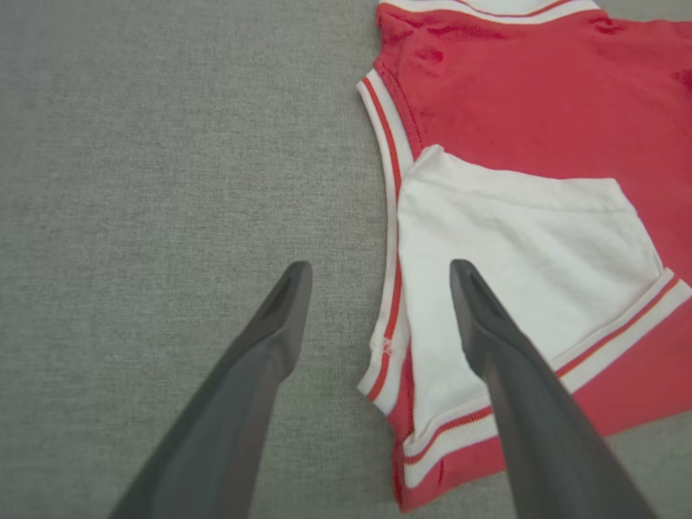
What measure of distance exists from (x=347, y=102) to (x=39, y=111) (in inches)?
5.98

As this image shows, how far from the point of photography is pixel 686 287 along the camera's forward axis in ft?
0.511

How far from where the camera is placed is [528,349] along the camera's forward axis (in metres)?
0.072

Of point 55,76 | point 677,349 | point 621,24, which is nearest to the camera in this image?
point 677,349

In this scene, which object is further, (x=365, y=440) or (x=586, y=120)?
(x=586, y=120)

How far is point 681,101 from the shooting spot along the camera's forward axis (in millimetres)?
210

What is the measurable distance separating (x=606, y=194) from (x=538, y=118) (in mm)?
60

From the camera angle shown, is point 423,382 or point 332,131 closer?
point 423,382

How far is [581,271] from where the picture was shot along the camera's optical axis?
0.522 feet

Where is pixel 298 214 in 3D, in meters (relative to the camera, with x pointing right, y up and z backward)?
(-0.022, 0.021, -0.165)

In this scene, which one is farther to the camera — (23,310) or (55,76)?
(55,76)

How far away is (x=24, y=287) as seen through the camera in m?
0.146

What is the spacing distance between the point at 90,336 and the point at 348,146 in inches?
5.53

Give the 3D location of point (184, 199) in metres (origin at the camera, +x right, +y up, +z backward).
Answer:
(-0.073, 0.028, -0.162)

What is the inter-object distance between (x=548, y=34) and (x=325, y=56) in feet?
0.515

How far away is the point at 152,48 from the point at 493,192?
0.645ft

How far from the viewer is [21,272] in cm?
14.8

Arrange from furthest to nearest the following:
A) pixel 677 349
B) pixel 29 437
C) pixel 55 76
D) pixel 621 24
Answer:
pixel 621 24
pixel 55 76
pixel 677 349
pixel 29 437

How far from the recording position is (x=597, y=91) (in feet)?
0.681

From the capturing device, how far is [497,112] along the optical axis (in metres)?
0.192

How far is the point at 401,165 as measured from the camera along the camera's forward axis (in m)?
0.171

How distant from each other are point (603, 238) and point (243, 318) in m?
0.172

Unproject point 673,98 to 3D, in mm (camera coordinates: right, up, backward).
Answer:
(219, 108, -211)
